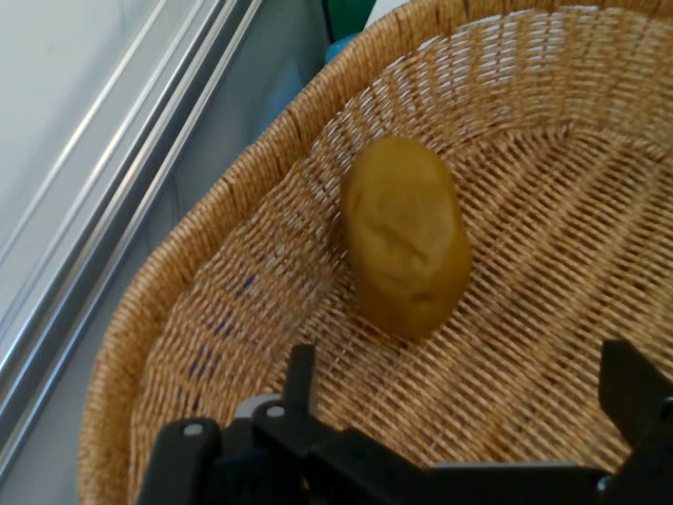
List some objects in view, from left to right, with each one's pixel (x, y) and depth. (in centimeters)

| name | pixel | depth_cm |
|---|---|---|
| brown potato | [409, 250] | 25.9 |
| brown wicker basket | [552, 121] | 33.9 |

